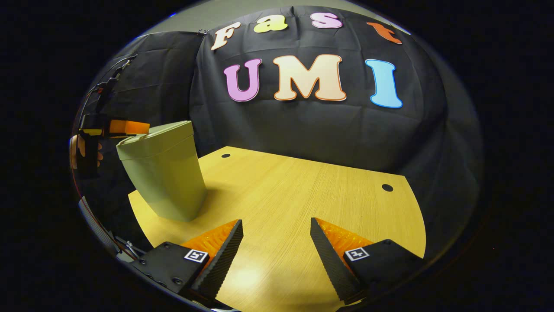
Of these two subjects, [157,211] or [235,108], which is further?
[235,108]

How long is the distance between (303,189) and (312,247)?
23.2 cm

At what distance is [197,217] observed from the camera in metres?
0.334

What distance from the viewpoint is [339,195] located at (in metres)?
0.409

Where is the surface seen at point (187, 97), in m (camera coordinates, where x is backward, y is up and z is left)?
(-0.831, 0.639, 0.677)

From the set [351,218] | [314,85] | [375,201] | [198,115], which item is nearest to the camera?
[351,218]

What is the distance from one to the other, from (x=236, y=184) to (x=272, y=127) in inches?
15.22

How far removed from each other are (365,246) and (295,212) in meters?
0.296

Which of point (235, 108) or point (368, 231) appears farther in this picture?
point (235, 108)

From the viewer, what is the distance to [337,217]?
32.7 centimetres

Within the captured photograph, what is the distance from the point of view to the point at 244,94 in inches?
26.45

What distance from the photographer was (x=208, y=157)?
0.745 meters

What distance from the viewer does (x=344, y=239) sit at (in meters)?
0.094

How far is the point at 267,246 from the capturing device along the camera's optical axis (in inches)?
10.33

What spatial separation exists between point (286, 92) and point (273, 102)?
9.2 centimetres

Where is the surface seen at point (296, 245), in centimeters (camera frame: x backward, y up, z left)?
(-26.1, -18.2, -4.7)

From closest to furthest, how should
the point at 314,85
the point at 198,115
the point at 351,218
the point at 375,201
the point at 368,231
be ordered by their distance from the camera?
the point at 368,231 < the point at 351,218 < the point at 375,201 < the point at 314,85 < the point at 198,115

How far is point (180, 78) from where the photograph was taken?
2.257 ft

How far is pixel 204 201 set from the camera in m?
0.402

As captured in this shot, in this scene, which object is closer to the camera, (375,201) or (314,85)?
(375,201)

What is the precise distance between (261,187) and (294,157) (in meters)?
0.323

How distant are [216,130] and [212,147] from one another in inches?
6.26

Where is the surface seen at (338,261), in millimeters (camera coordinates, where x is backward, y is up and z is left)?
(-66, -67, -41)
